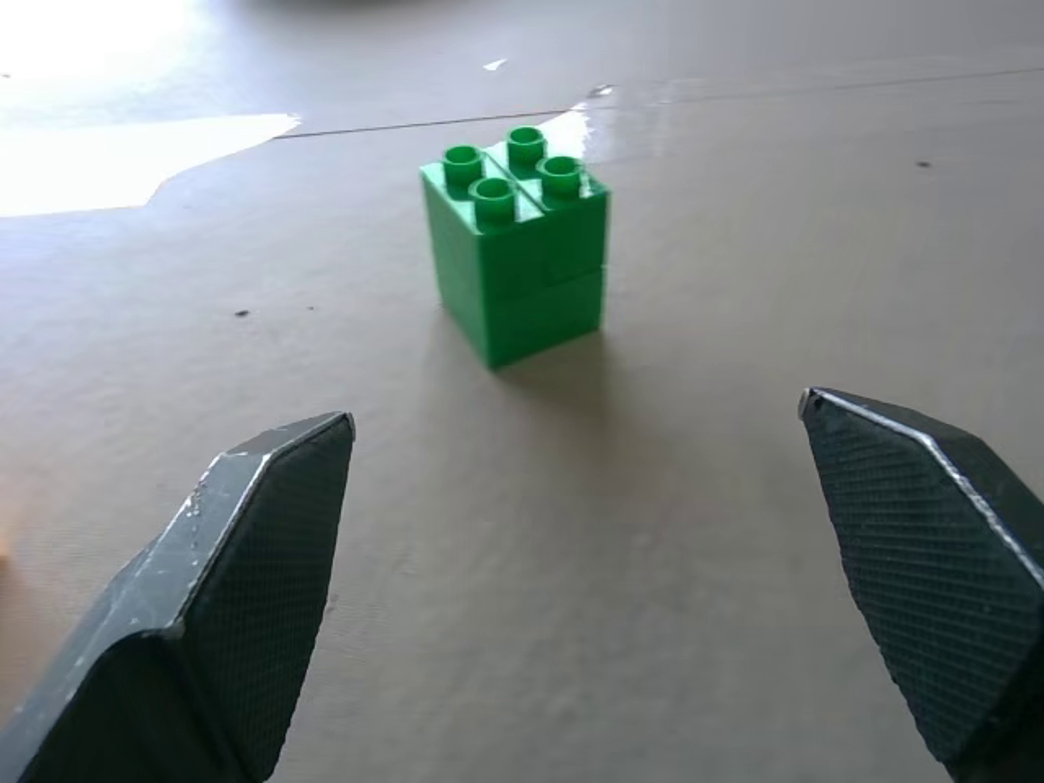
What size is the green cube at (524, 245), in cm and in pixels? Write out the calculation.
Physical span ≈ 5.4 cm
Edges: (495, 146), (554, 344)
Span in the image = √((554 − 495)² + (344 − 146)²) = 207 px
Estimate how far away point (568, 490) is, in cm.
13.9
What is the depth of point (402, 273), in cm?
20.2
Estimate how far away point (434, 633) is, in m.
0.12
